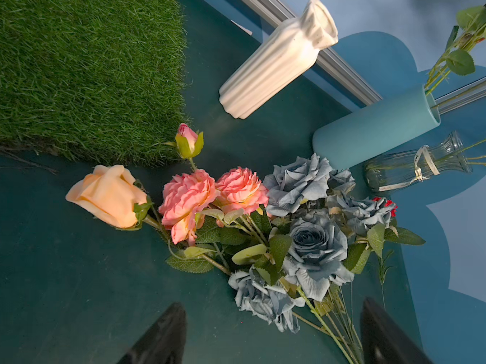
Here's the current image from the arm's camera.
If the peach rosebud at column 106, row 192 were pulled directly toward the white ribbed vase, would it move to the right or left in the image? right
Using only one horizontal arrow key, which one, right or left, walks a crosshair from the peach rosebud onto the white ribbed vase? right
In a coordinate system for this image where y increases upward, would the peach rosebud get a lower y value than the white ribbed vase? yes
